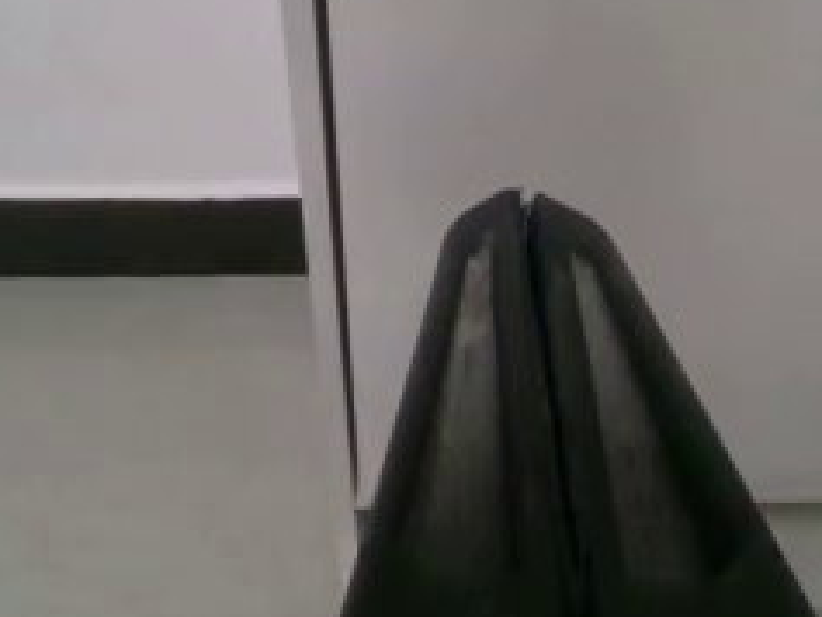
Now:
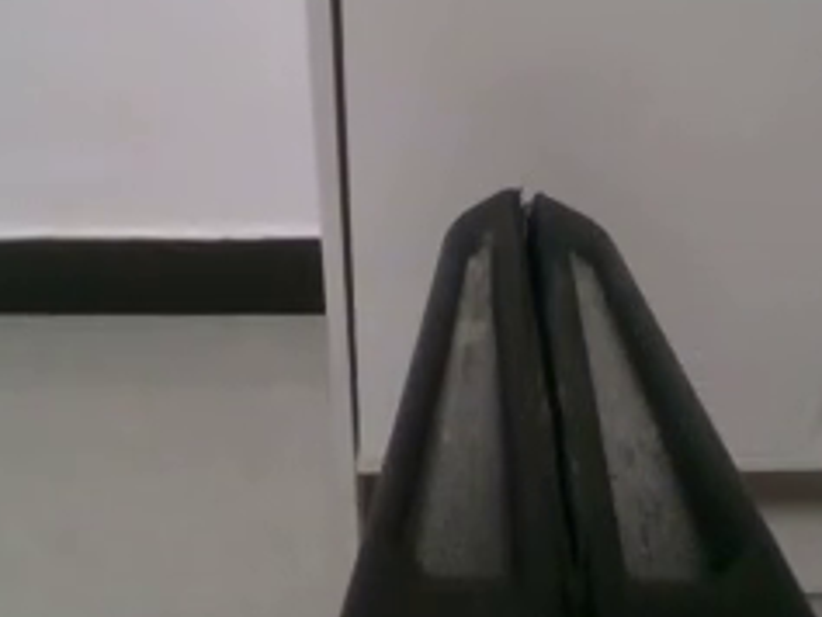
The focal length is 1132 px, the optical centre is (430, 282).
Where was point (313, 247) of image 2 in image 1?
[296, 210]
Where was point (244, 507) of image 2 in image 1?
[230, 508]
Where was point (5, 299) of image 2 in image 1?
out of view
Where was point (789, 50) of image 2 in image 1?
out of view
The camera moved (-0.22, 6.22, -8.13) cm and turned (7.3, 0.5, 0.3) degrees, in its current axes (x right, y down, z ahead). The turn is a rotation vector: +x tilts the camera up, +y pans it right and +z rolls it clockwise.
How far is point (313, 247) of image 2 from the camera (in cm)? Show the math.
Match in image 1: (296, 210)
Lens distortion: small
Without the rotation = (296, 210) rotated by (-7.3, -0.5, -0.3) degrees = (286, 355)
Shift in y = 355 - 247 = 108 px
Pixels from centre = 355 - 282 = 73 px
Depth = (focal length · move down - pixels from centre · move ahead) / shift = (1132 · 6.22 - 73 · (-8.13)) / 108 = (7041.04 - (-593.49)) / 108 = 7634.53 / 108 = 70.7 cm
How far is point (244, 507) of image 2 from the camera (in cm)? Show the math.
Match in image 1: (230, 508)
Lens distortion: small
Without the rotation = (230, 508) rotated by (-7.3, -0.5, -0.3) degrees = (214, 664)
Shift in y = 664 - 507 = 157 px
Pixels from centre = 664 - 282 = 382 px
Depth = (focal length · move down - pixels from centre · move ahead) / shift = (1132 · 6.22 - 382 · (-8.13)) / 157 = (7041.04 - (-3105.66)) / 157 = 10146.7 / 157 = 64.6 cm
